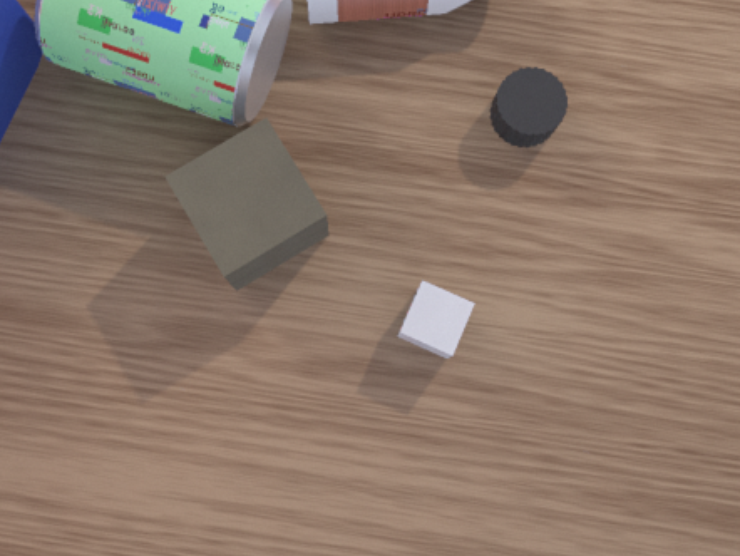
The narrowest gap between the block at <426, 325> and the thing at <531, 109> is 9 centimeters.
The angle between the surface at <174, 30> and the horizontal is 20°.
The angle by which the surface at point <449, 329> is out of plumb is 90°.
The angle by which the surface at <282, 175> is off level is 0°.
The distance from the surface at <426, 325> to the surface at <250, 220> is 10 centimeters.
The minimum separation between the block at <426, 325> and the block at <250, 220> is 5 centimeters.
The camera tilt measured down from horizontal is 82°.
